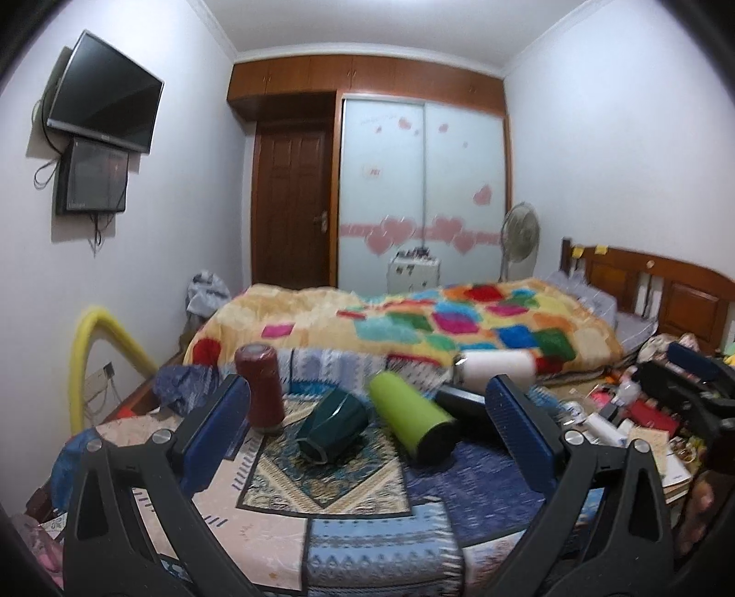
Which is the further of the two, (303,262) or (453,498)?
(303,262)

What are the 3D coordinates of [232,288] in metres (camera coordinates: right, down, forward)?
(-1.314, -0.075, 2.507)

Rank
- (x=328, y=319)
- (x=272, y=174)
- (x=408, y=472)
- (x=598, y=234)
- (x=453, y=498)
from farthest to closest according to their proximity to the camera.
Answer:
(x=272, y=174) > (x=598, y=234) > (x=328, y=319) > (x=408, y=472) > (x=453, y=498)

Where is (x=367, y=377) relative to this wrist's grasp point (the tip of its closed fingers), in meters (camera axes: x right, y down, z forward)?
(-0.003, 0.156, 0.516)

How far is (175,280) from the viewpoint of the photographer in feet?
4.926

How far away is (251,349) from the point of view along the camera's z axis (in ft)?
1.116

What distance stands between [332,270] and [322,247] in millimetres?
625

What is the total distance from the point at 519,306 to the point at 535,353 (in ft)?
1.079

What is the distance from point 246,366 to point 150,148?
5.176ft

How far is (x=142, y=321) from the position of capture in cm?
115.2

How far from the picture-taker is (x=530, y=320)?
3.057 feet

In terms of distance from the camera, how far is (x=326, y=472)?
0.287 m

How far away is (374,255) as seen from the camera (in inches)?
90.16

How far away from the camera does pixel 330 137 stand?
2567mm

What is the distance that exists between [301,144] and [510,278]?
2.432m

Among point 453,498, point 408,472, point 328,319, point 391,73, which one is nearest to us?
point 453,498

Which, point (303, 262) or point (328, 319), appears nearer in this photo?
point (328, 319)

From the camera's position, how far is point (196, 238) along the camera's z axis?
5.837ft

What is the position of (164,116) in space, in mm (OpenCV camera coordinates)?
(-1216, -1066, 1088)

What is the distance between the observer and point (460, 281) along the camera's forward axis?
92.39 inches

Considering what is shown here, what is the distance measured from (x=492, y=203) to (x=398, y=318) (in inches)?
74.45

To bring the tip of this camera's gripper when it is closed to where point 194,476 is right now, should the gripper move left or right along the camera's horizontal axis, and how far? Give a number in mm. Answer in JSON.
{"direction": "left", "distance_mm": 53}

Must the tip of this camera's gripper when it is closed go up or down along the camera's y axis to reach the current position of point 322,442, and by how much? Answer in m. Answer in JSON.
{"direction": "down", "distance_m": 0.131}

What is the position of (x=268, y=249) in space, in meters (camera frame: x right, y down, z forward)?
(-1.040, -0.488, 2.791)

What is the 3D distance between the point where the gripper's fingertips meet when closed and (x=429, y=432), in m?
0.207

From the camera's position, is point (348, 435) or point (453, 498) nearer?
point (453, 498)

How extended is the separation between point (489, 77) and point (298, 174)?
217.7 cm
